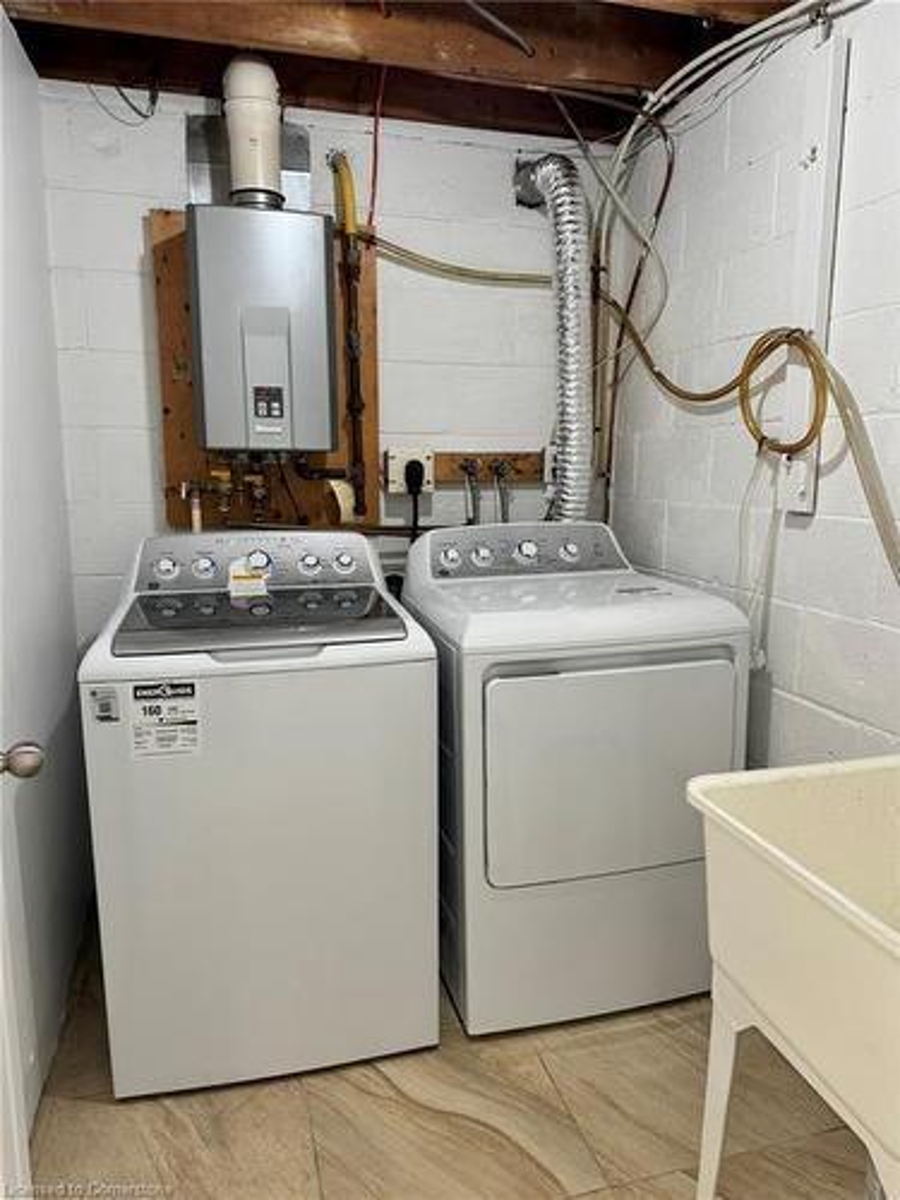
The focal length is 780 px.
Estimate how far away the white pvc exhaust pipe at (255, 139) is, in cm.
190.5
